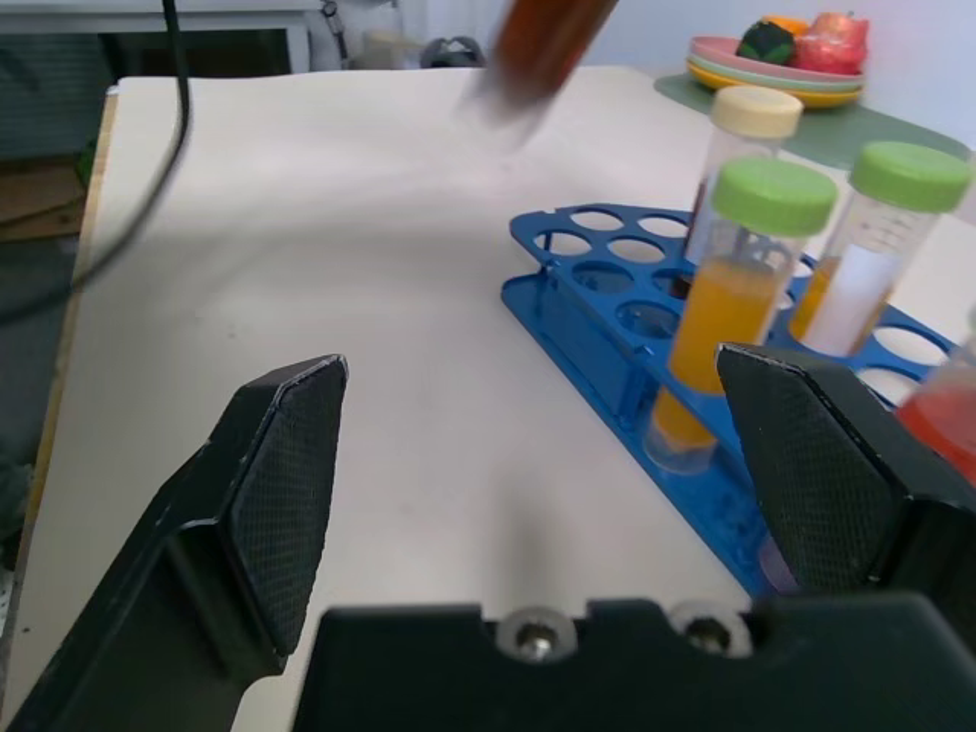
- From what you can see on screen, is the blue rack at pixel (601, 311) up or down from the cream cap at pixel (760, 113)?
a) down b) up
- a
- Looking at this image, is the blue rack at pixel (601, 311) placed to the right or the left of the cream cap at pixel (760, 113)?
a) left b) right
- a
